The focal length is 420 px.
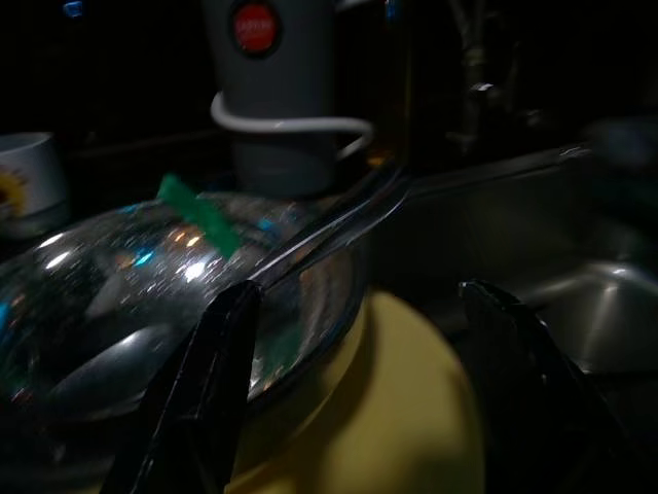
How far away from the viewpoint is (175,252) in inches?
8.22

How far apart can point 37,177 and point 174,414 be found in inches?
15.67

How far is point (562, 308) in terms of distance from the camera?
0.57 m

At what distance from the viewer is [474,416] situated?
16.9cm

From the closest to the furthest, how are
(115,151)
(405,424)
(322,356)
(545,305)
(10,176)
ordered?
(322,356) < (405,424) < (10,176) < (115,151) < (545,305)

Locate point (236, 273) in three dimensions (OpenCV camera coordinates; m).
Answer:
(-0.046, 0.015, 0.199)

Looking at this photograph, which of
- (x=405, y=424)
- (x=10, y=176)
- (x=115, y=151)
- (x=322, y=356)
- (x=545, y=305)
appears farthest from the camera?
(x=545, y=305)

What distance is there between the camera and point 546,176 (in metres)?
0.52

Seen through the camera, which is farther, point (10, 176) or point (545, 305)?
point (545, 305)

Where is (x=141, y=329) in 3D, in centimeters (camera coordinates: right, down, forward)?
(-8.4, 3.9, 18.3)

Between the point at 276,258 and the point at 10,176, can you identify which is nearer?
the point at 276,258

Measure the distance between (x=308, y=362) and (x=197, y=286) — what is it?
89 mm

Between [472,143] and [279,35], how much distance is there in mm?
291

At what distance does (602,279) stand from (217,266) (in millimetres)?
589

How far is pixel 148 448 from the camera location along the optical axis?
0.199ft

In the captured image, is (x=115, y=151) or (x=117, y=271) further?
(x=115, y=151)

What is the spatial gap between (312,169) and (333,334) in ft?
0.96

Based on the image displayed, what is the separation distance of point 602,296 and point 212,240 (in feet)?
1.90

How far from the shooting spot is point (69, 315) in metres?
0.18

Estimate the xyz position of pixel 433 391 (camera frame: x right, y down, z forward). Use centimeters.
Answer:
(4.2, 6.3, 17.5)

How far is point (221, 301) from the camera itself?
94mm

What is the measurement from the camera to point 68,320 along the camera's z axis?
18.3 centimetres

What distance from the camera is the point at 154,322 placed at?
18.6 cm
